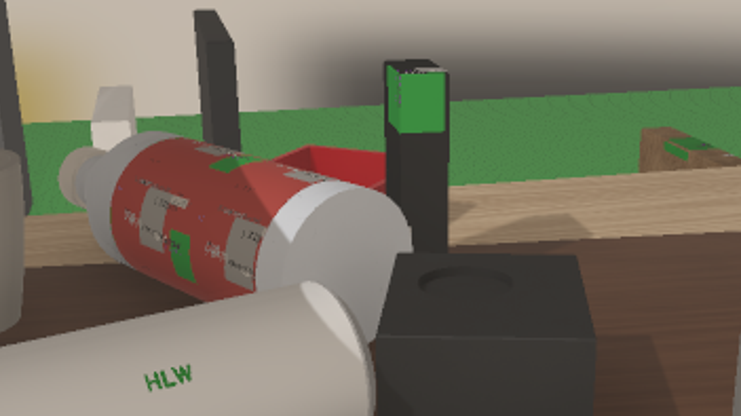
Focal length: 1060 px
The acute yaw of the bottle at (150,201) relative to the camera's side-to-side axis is 48 deg.
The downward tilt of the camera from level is 16 deg.
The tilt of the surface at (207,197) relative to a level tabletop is 45 deg.
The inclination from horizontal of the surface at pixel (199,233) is 71 deg.
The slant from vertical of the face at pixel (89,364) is 64 deg.
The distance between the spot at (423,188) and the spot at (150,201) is 11 centimetres.
